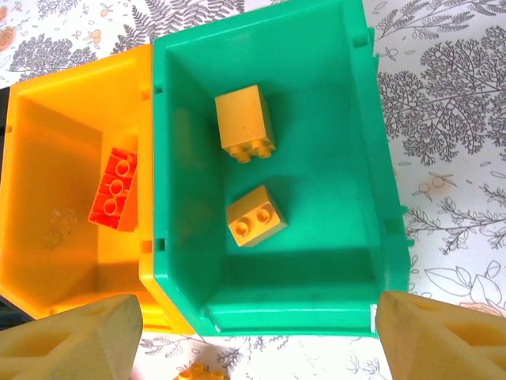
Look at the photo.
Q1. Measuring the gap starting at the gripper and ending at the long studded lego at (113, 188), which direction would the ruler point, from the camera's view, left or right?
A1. left

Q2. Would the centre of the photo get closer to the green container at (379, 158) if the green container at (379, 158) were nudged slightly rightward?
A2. no

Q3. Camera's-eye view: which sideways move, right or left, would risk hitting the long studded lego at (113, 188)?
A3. left

